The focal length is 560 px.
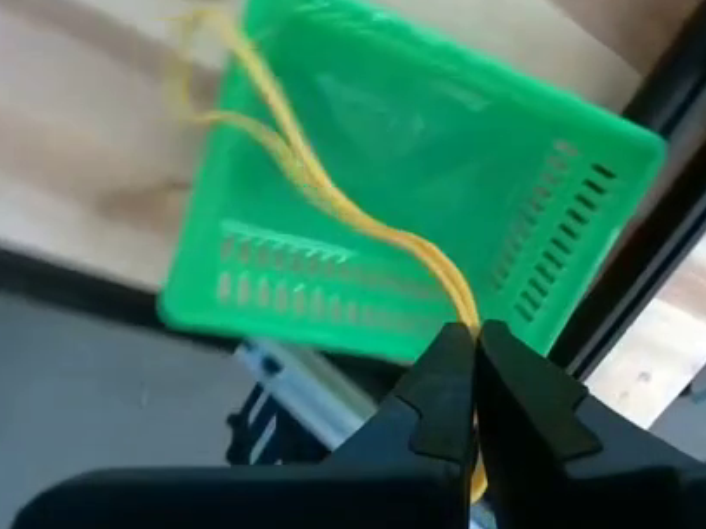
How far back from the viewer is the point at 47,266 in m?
0.236

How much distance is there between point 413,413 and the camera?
2.64 inches

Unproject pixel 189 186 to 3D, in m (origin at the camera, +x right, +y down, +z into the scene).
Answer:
(-0.063, -0.031, 0.229)

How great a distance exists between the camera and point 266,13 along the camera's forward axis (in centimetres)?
15.3

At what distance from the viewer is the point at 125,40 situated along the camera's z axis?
0.651 feet

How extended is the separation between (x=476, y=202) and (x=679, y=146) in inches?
3.86

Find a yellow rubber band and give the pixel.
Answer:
(328, 198)

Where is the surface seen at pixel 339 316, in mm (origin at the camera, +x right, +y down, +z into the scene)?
(-4, 20, 221)

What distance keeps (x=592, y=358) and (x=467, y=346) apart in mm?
241

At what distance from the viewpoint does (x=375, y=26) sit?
0.157 meters

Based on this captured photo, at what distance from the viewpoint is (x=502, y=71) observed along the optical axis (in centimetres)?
16.6

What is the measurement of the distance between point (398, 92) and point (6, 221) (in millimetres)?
154

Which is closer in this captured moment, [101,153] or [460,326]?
[460,326]

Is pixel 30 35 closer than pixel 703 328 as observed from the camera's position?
Yes

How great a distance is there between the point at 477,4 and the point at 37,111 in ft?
0.535

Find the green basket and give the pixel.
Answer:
[379, 250]

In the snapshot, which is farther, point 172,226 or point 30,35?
point 172,226

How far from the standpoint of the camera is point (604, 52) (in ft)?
0.751

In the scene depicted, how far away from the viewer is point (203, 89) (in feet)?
0.692
